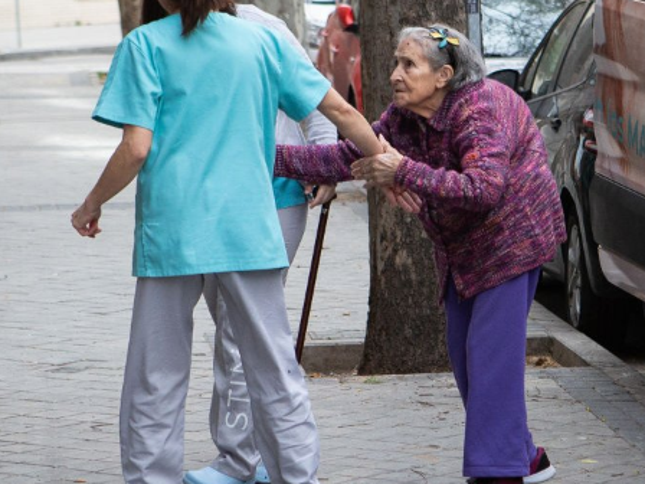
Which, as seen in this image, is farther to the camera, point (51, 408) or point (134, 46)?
point (51, 408)

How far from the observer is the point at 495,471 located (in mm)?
9900

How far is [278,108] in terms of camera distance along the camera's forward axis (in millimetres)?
9541

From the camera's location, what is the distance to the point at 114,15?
260ft

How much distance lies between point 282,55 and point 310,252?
11180 mm

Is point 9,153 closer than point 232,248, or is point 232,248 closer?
point 232,248

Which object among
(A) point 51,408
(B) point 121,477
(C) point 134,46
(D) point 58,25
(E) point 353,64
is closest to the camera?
(C) point 134,46

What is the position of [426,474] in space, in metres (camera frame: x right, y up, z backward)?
(0.36, -0.81, -10.73)

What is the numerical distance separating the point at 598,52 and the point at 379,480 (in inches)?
129

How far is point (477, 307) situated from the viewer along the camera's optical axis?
9.83 m

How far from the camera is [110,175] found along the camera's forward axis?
28.9ft

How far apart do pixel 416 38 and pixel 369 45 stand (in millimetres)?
4072

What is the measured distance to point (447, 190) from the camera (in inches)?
359

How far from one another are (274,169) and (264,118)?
905 millimetres

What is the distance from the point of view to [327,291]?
1766 centimetres

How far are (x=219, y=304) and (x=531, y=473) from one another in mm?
1299

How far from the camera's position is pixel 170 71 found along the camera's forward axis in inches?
342

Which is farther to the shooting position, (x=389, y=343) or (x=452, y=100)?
(x=389, y=343)

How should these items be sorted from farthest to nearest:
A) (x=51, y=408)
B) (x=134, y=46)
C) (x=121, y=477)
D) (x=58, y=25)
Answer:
(x=58, y=25) > (x=51, y=408) > (x=121, y=477) > (x=134, y=46)

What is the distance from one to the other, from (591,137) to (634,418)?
2853 mm

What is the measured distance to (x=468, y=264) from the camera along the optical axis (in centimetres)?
974

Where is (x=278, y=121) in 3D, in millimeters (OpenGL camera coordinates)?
(-150, 411, -10519)

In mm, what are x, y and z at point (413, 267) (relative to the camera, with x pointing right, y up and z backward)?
(402, -111, -13526)
